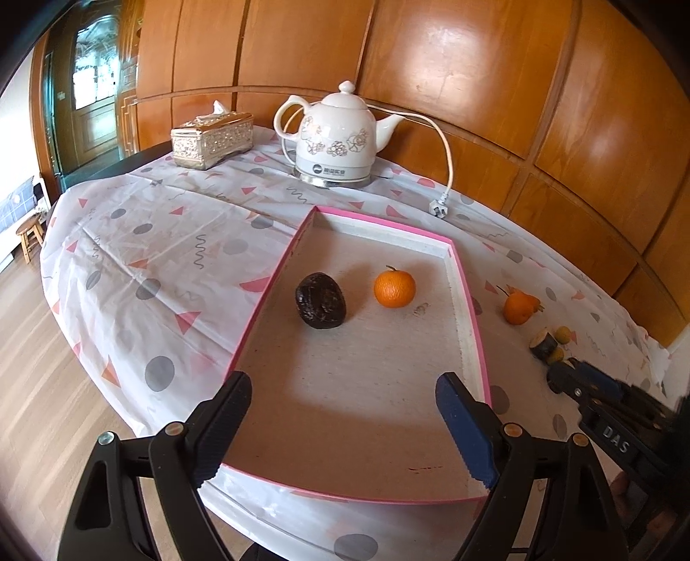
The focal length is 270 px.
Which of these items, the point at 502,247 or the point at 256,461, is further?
the point at 502,247

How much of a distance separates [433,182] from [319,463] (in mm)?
514

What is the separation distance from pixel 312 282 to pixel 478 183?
44.8 cm

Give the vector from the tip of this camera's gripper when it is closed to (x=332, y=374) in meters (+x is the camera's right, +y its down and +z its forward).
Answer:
(-0.008, 0.023, 0.067)

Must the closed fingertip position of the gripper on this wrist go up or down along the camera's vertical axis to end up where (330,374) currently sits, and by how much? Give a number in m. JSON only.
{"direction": "down", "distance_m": 0.022}

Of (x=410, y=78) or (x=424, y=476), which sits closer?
(x=424, y=476)

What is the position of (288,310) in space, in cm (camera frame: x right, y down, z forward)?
(-4.8, 0.9, 23.3)

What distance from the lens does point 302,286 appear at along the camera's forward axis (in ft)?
0.686

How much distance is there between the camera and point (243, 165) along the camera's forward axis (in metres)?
0.467

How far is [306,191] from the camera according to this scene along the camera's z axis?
15.84 inches

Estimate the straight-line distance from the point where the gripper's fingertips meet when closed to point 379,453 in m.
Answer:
0.082

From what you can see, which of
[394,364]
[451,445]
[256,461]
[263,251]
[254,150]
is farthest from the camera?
[254,150]

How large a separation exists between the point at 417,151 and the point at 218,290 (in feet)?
1.541

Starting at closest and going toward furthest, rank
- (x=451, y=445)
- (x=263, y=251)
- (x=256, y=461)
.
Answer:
1. (x=256, y=461)
2. (x=451, y=445)
3. (x=263, y=251)

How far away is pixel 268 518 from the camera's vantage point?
0.429 feet

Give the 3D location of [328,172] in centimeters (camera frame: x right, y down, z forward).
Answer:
(-2.4, -22.0, 42.0)

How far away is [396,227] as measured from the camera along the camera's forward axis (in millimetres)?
324

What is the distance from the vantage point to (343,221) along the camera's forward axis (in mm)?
326

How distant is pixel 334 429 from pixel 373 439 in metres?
0.029

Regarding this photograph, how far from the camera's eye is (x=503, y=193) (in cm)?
44.1

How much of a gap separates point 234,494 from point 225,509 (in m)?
0.018

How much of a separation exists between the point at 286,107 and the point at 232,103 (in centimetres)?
35.7

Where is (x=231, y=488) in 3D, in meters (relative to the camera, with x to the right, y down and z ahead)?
(-0.079, 0.133, 0.141)

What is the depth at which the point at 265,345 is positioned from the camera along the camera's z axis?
205 mm

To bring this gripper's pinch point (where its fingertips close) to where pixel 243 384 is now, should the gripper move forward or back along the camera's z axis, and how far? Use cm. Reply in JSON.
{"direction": "back", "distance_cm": 3.8}

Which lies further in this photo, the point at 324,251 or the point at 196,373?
the point at 324,251

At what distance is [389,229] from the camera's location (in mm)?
326
